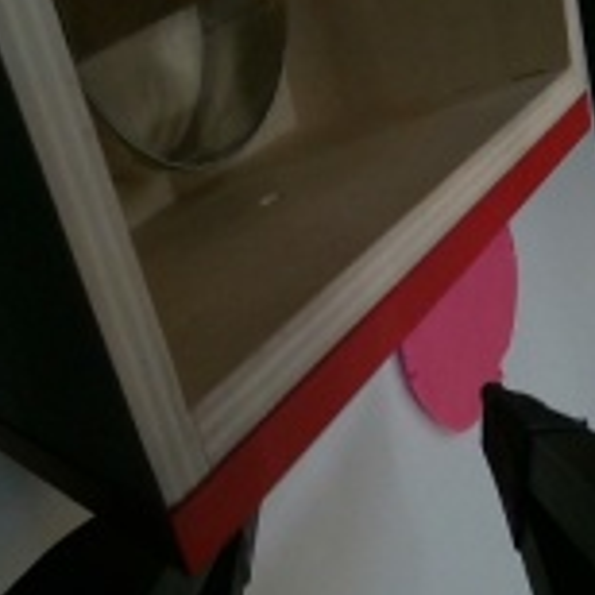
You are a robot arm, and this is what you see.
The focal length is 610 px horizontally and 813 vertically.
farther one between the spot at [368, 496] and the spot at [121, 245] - The spot at [368, 496].
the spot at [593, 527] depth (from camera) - 8.8cm.
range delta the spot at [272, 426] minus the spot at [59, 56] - 2.0cm.
